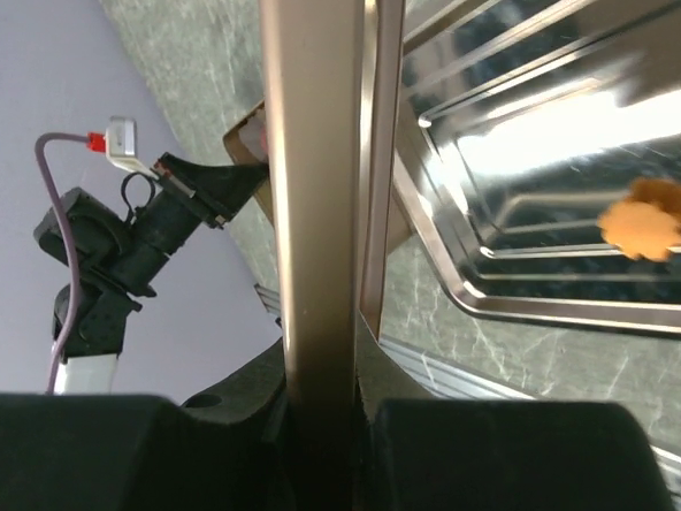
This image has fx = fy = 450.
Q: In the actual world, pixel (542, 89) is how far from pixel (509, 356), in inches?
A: approx. 10.6 in
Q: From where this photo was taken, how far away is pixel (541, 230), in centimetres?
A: approx. 33.1 cm
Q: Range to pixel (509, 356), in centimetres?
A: approx. 44.5 cm
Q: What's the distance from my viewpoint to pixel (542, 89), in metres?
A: approx. 0.272 m
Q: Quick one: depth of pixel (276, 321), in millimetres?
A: approx. 1016 mm
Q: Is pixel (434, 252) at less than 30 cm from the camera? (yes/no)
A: no
